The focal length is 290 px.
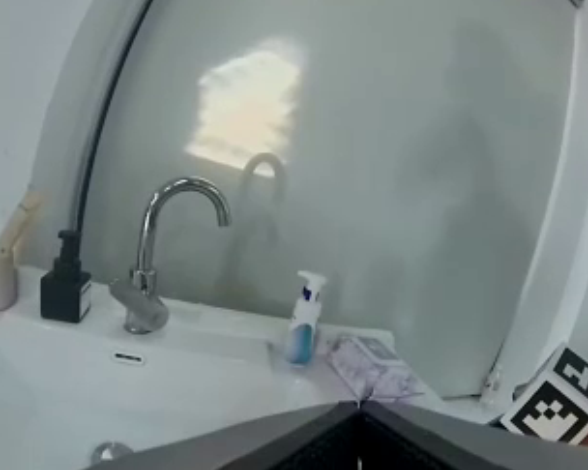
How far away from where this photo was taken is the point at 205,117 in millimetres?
686

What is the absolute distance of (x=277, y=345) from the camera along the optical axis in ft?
1.74

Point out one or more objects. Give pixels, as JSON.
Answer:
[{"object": "black bottle", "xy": [68, 281]}]

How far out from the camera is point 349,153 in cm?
75.4

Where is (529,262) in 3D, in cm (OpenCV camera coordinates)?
(94.5, 10.0, 94.4)

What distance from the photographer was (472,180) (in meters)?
0.83

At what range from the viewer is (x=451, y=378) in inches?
37.34

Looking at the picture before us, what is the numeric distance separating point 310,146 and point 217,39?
0.35 metres

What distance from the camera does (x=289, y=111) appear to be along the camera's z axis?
71.5cm

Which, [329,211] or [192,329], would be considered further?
[329,211]

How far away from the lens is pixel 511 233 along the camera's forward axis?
89.9 cm

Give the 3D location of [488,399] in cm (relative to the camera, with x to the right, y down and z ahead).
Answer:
(81.5, 71.6, 96.5)

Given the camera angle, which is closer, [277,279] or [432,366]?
[277,279]

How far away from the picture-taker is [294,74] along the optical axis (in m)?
0.70

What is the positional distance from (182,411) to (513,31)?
1.49 m

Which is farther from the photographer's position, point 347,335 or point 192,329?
point 347,335

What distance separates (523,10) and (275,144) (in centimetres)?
113.3

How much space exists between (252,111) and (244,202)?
0.732ft
